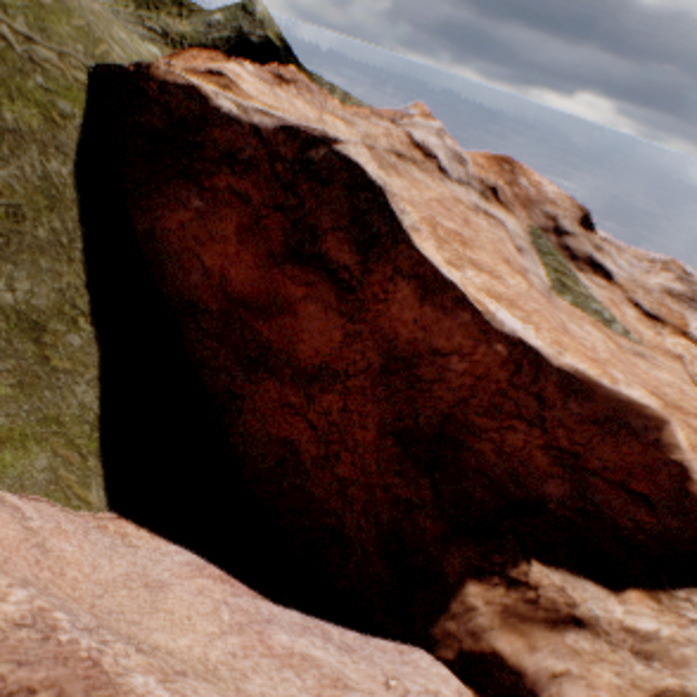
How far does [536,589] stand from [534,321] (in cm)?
783

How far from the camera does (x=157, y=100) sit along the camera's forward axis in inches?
969

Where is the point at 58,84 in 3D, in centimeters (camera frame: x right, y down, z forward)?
(-955, -860, 2438)

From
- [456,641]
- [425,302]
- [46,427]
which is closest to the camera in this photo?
[46,427]

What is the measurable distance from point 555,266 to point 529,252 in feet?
5.27

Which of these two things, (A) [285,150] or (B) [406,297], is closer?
(B) [406,297]

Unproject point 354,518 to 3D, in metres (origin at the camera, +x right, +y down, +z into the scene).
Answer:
(0.05, 4.76, 21.19)

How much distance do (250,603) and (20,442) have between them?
711 centimetres

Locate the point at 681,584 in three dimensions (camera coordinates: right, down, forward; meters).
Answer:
(9.32, 6.98, 23.87)

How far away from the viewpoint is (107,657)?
1191 centimetres

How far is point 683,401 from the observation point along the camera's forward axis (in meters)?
30.6

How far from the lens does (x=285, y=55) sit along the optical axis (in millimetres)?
45303

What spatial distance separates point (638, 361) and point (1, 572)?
91.3 feet

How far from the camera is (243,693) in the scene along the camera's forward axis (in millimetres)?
13693

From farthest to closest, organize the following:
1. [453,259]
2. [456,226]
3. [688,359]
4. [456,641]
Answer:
[688,359] → [456,226] → [453,259] → [456,641]

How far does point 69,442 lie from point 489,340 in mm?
11697

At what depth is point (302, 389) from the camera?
74.3 feet

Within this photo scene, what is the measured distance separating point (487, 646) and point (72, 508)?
11.3 m

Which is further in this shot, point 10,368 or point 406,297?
point 406,297

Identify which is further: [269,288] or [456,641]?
[269,288]

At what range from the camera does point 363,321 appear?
2243 cm

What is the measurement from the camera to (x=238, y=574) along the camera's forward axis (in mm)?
18938

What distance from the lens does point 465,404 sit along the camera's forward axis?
22890mm
